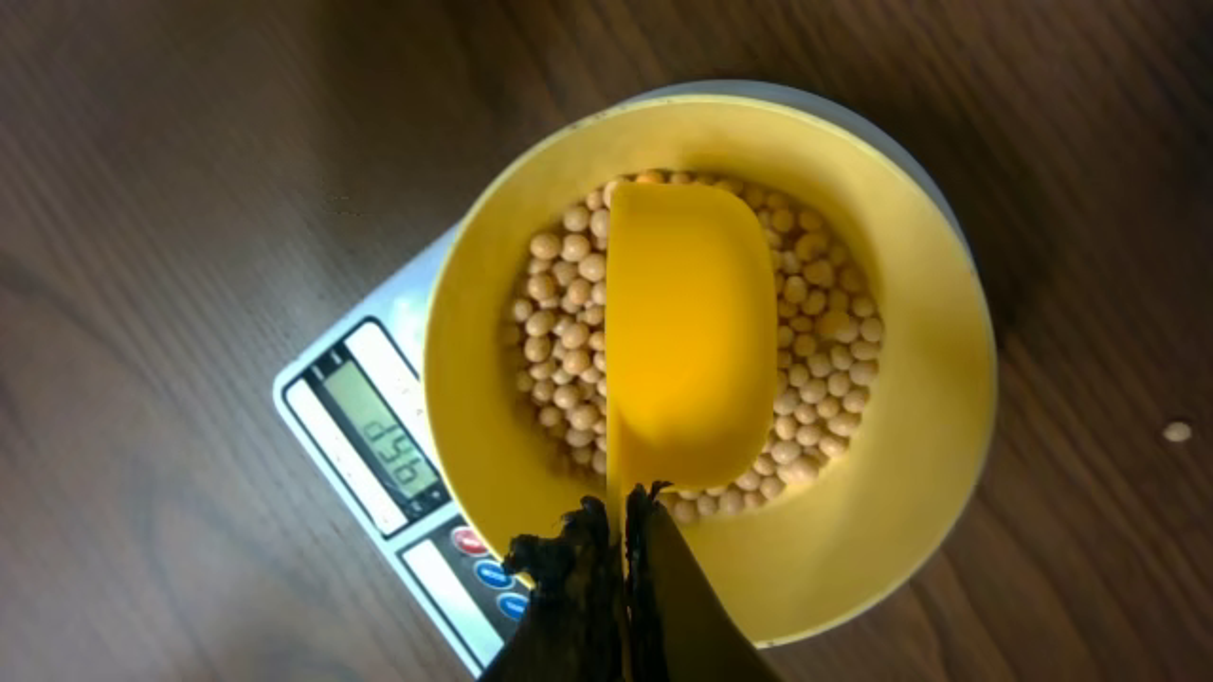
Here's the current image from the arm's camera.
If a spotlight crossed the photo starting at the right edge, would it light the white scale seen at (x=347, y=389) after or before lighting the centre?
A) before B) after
B)
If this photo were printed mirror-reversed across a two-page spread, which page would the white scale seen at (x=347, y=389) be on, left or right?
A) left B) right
B)
